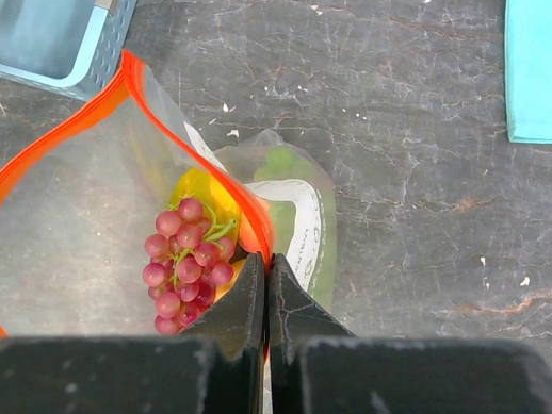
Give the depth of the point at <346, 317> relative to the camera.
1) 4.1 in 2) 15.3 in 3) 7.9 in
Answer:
2) 15.3 in
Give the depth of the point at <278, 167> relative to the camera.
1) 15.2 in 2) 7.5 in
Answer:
1) 15.2 in
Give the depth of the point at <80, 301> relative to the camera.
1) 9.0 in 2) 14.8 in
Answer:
2) 14.8 in
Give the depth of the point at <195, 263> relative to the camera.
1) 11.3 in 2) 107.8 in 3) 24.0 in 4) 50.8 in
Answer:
1) 11.3 in
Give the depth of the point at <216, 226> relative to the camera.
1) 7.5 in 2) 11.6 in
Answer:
2) 11.6 in
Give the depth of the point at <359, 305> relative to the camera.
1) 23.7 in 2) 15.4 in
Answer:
2) 15.4 in
